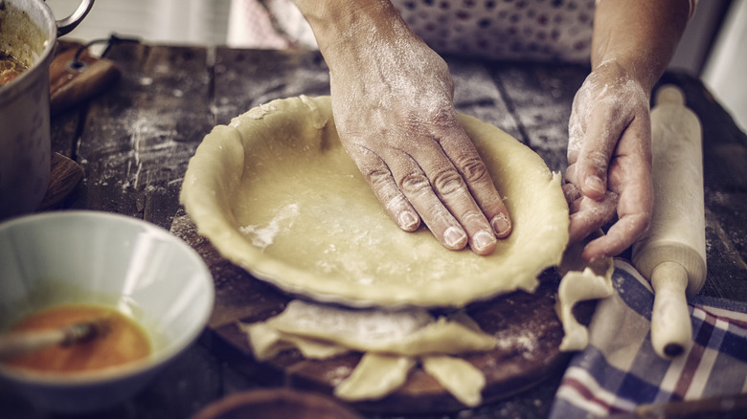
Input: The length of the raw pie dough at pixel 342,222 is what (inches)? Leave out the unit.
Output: 11.0
